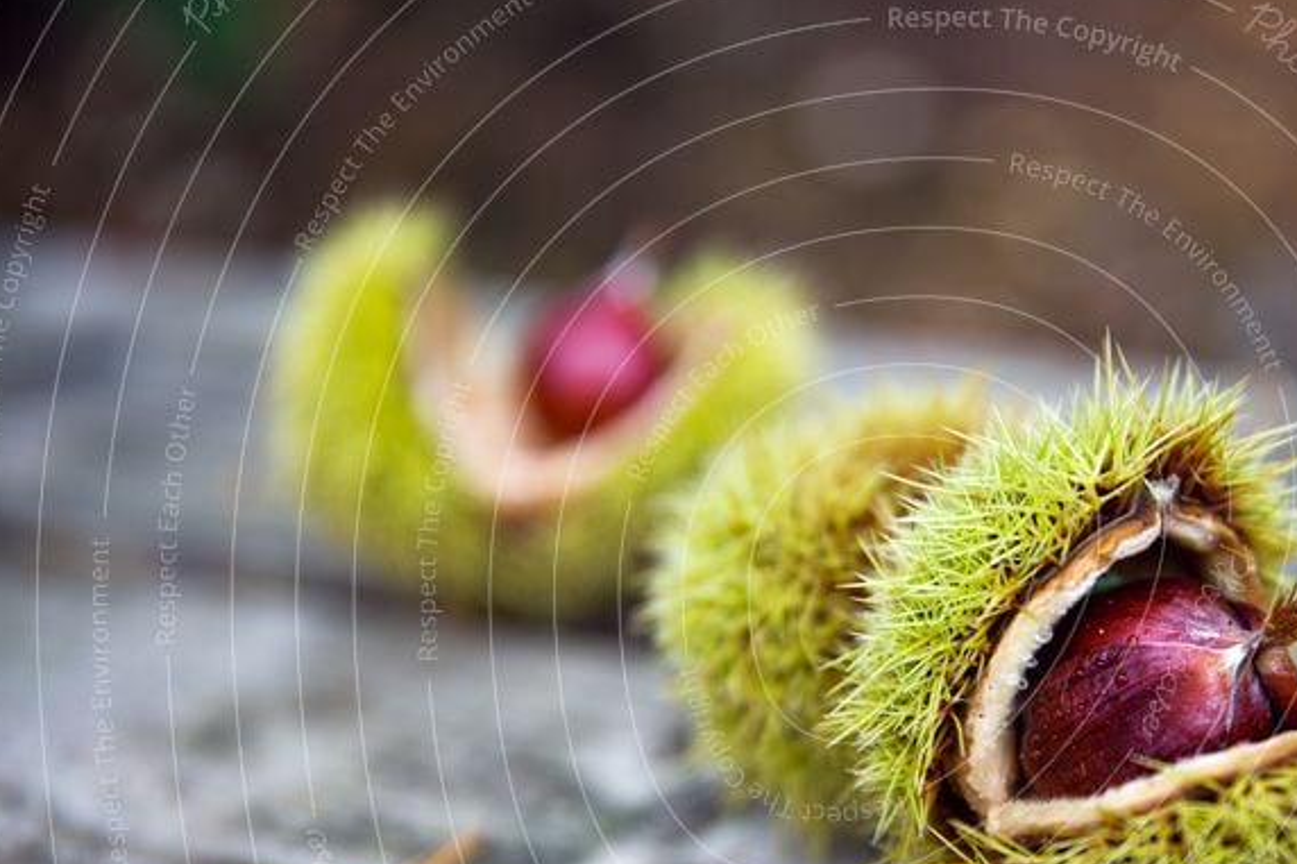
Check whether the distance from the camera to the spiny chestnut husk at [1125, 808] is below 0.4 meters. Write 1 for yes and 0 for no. 1
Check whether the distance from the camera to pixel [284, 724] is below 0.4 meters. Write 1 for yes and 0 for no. 1
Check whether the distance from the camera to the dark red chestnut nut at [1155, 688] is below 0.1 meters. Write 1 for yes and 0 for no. 0
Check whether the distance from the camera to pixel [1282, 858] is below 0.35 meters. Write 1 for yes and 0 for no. 1
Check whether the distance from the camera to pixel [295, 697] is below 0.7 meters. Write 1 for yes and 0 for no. 1
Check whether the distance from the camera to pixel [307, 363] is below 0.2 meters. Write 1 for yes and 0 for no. 0
